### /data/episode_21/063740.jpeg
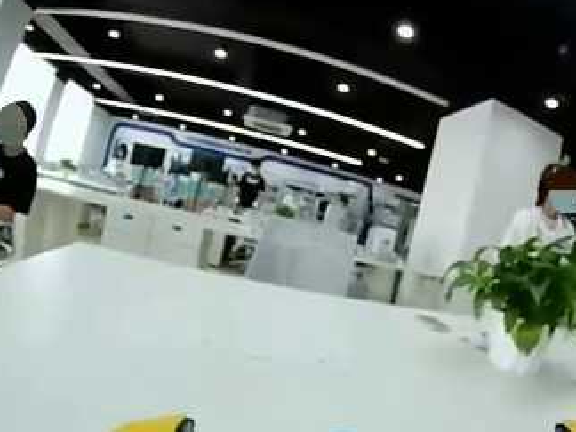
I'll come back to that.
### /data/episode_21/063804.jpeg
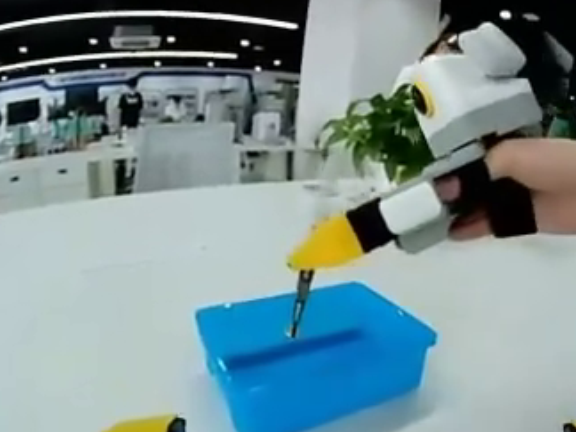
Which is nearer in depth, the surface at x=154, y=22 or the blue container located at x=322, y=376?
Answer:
the blue container located at x=322, y=376
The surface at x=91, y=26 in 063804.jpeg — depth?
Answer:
4.38 metres
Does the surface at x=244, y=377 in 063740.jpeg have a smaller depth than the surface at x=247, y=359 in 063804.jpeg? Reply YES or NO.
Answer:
NO
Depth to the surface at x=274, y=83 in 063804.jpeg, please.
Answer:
5.40 metres
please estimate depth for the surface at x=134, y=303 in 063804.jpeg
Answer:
0.43 metres
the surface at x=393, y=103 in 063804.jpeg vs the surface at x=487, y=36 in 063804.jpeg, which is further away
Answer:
the surface at x=393, y=103 in 063804.jpeg
